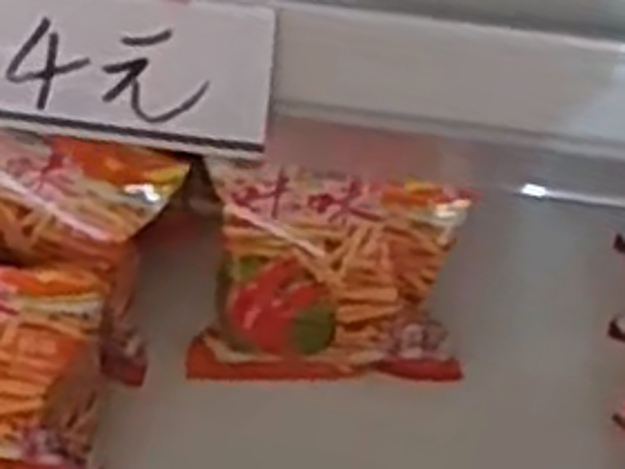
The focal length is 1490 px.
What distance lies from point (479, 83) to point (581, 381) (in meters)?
0.57

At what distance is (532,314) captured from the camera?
2.806 ft

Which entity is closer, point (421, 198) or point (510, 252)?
point (421, 198)

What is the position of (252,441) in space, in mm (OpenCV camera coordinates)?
(-37, 128, 919)

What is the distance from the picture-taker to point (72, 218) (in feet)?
2.38

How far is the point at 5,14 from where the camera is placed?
1.029 ft

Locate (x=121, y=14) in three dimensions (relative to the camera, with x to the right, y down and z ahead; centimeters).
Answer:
(-4.0, -4.6, 31.2)

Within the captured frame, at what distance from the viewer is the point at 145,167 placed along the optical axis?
73.1 centimetres

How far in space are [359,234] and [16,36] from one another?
16.98 inches

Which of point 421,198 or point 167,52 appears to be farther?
point 421,198

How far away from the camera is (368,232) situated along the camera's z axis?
0.74 meters

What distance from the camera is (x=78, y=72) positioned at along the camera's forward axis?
0.32 meters

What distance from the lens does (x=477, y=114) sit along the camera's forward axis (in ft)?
1.04

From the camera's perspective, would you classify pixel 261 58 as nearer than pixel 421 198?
Yes

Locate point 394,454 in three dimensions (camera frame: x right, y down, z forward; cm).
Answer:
(5.1, 13.6, 92.2)

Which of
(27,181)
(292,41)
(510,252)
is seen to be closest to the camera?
(292,41)

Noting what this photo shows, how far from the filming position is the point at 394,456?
92.2 centimetres

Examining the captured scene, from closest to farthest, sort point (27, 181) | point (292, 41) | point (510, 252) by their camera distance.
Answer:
1. point (292, 41)
2. point (27, 181)
3. point (510, 252)

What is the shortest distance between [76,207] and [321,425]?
263 millimetres

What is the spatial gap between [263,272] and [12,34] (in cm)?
44.7

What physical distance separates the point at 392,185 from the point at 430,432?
0.23 meters

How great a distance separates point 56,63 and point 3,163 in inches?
16.56

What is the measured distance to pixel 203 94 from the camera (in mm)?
320
